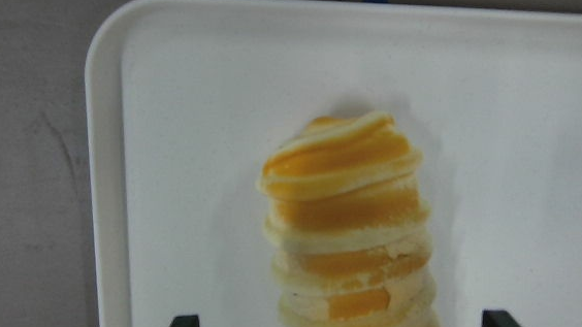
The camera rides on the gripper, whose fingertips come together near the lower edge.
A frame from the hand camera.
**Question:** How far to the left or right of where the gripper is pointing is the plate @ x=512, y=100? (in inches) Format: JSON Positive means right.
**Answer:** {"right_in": 3.0}

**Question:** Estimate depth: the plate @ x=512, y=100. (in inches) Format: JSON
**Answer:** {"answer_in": 8.0}

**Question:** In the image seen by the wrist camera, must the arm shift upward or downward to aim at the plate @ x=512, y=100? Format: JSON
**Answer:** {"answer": "up"}

